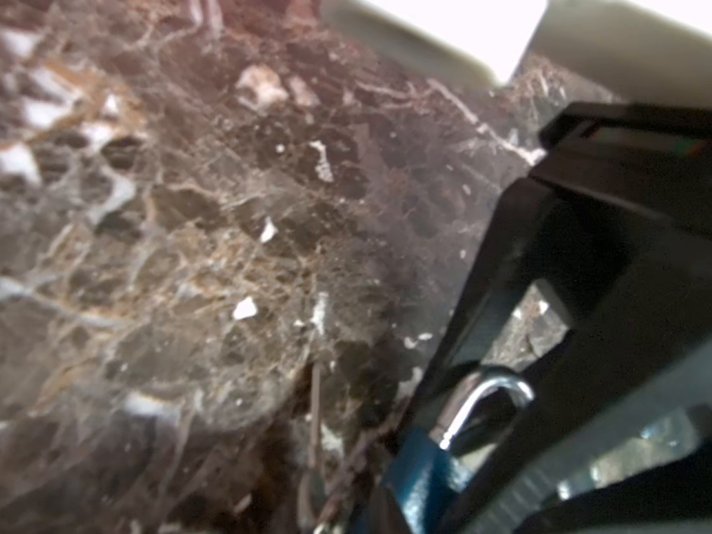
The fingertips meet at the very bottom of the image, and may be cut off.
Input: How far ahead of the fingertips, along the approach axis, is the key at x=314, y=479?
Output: 1.1 centimetres
